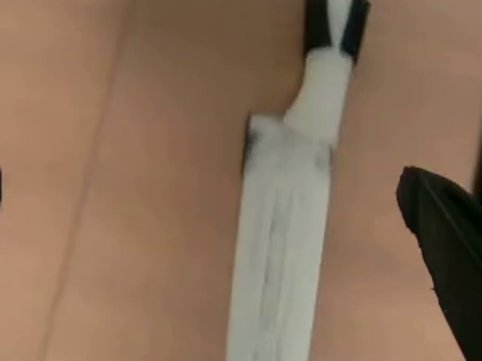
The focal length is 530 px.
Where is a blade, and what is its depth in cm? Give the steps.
Position in the image: (290, 142)
Edge pixels: (245, 161), (330, 175)
Span in pixels = sqrt((330 - 245)^2 + (175 - 161)^2) = 86 px
Actual span ≈ 4.6 cm
Depth = focal length * actual span / span in pixels = 530 * 4.6 / 86 = 28.3 cm
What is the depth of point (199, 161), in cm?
30.1
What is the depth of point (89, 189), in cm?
30.2
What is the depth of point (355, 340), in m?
0.286
